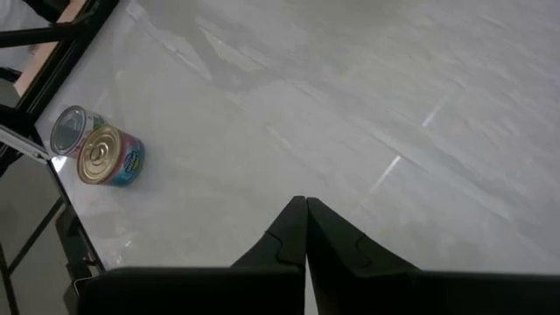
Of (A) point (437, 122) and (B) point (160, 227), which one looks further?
(B) point (160, 227)

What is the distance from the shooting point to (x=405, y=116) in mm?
275

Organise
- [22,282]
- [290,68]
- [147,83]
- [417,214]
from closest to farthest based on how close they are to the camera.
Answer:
[417,214], [290,68], [147,83], [22,282]

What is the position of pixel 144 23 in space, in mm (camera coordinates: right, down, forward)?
(-244, -243, 504)

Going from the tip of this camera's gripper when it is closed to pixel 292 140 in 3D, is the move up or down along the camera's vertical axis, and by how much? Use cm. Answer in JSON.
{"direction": "up", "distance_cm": 3.9}

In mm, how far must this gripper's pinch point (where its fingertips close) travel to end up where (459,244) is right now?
191

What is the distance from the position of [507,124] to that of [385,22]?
0.160m

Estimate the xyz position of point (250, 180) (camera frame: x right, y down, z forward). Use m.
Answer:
(-0.035, 0.025, 0.330)

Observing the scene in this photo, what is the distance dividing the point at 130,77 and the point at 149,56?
0.048 m

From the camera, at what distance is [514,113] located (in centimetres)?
23.8

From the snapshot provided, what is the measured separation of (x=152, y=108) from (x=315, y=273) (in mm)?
421

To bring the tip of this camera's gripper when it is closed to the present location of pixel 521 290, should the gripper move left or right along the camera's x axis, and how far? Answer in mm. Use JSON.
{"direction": "right", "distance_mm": 19}

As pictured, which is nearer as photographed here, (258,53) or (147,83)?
(258,53)

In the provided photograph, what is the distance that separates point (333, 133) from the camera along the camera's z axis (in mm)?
302

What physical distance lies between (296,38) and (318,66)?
55 millimetres

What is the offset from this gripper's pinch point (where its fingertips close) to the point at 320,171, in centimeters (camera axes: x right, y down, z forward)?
(3.1, -0.6, 18.8)

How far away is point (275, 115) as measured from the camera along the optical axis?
0.339m

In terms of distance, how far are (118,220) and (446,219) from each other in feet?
1.350

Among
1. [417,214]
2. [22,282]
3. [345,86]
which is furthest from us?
[22,282]

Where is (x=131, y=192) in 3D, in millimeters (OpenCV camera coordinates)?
(-216, 49, 407)

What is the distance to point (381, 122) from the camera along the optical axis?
0.283 meters

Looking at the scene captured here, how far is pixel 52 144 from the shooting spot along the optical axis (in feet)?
1.524

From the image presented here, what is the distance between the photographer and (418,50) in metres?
0.286

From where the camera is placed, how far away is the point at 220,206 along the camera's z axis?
0.339 meters

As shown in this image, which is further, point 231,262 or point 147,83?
point 147,83

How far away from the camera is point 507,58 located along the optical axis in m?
0.251

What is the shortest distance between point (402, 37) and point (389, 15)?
3.3 cm
